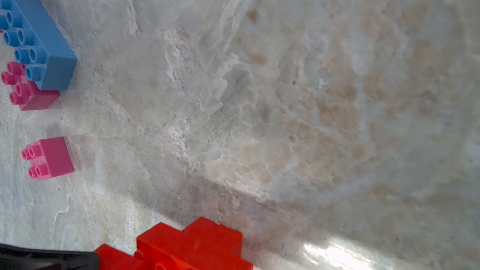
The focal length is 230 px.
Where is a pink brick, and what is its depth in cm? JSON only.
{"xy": [46, 154], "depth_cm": 19.8}
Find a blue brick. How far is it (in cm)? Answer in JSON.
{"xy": [32, 34], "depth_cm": 16.2}
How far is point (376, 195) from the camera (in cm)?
10.0
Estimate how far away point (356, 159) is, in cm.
10.0
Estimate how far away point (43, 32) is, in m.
0.164
